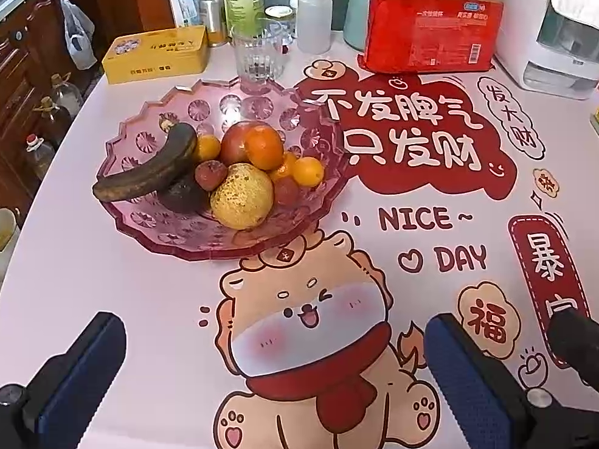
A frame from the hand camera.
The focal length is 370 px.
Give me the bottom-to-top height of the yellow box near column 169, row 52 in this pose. It stands 4.6 centimetres high.
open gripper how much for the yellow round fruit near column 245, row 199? 5.6 centimetres or so.
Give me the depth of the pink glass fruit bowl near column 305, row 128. It's about 45.0 centimetres away.
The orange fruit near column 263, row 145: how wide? I'd say 3.9 centimetres.
